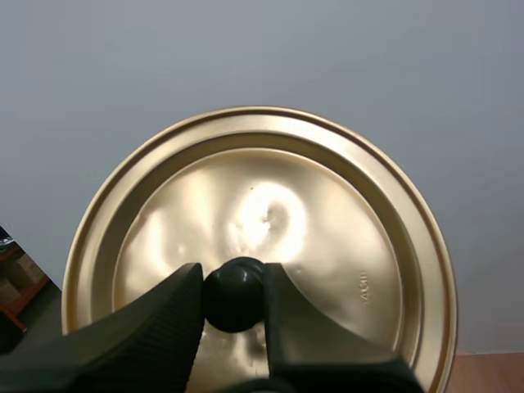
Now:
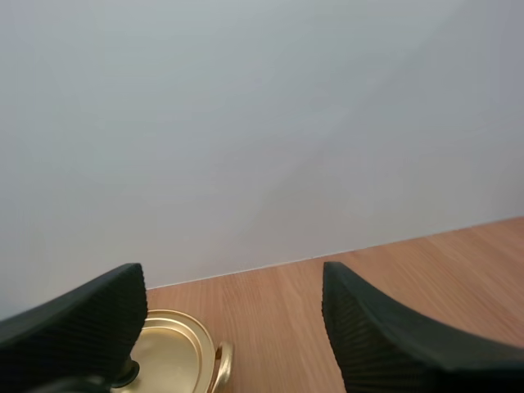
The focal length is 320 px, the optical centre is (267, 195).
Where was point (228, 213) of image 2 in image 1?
hidden
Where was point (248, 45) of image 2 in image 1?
[433, 171]
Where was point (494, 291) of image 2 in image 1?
out of view
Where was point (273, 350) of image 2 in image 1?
out of view
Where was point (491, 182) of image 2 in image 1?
out of view
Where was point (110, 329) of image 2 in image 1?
on the gripper
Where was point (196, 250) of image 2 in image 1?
hidden
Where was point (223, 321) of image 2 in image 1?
out of view
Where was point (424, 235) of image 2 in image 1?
out of view
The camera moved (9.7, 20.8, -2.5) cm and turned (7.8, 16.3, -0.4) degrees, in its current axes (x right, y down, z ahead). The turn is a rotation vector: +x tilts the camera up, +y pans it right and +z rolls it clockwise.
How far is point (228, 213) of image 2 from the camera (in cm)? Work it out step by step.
Same point in image 1: hidden, so can't triangulate
Depth: about 48.2 cm
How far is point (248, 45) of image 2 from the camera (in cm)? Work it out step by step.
Same point in image 1: (433, 171)
Lens distortion: small
Without the rotation = (433, 171) rotated by (-7.8, -16.3, 0.4) degrees = (330, 216)
Disparity in y = 216 - 45 = 171 px
Pixels from centre = 216 - 195 = 21 px
Depth = (focal length * move down - pixels from centre * move ahead) / disparity = (320 * 20.8 - 21 * (-2.5)) / 171 = (6656 - (-52.5)) / 171 = 6708.5 / 171 = 39.2 cm
